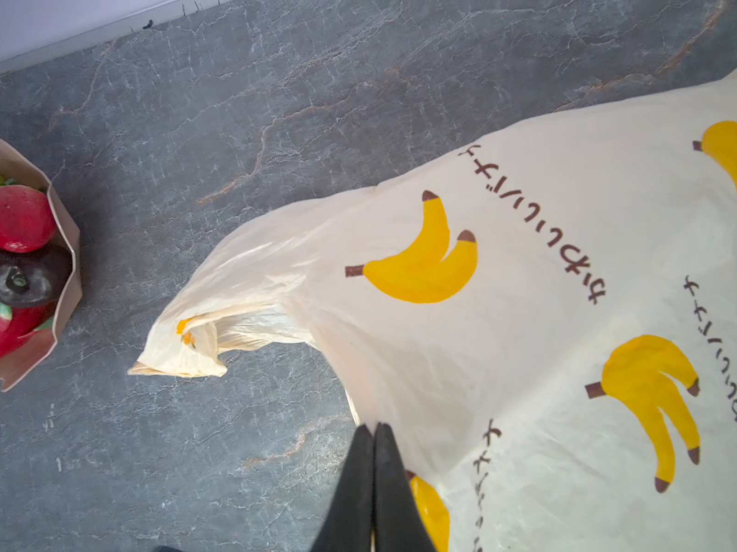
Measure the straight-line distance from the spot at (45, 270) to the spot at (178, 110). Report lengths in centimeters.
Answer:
19.7 cm
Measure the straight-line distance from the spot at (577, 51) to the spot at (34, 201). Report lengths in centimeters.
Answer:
49.7 cm
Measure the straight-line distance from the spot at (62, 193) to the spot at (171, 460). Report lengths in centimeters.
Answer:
33.1 cm
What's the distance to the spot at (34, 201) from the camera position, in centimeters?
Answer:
28.9 cm
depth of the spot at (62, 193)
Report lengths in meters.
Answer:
0.384 m
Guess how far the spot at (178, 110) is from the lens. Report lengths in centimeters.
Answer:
34.0 cm
